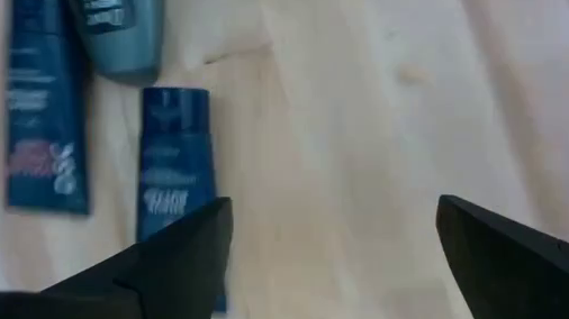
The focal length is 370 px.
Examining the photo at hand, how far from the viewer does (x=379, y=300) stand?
0.150m

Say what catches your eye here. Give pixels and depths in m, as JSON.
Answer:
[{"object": "dark tubes", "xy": [46, 117], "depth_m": 0.168}]

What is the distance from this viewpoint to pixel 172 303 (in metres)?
0.071

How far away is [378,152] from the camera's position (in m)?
0.153

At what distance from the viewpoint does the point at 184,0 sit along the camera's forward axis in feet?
0.569

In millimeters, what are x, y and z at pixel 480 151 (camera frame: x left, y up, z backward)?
(-80, 3, -144)

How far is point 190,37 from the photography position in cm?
17.2

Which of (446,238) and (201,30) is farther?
(201,30)

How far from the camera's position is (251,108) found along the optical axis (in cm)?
16.5

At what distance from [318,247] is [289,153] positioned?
0.042 m

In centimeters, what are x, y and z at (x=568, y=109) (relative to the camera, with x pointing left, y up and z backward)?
(-11.3, 2.0, -13.7)

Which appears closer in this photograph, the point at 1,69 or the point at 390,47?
the point at 390,47

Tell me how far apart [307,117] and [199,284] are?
0.308 ft

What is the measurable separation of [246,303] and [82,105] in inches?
4.64

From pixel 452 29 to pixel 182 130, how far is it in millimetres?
118

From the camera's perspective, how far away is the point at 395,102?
5.98 inches

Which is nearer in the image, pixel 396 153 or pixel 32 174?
pixel 396 153

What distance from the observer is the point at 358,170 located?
154 millimetres
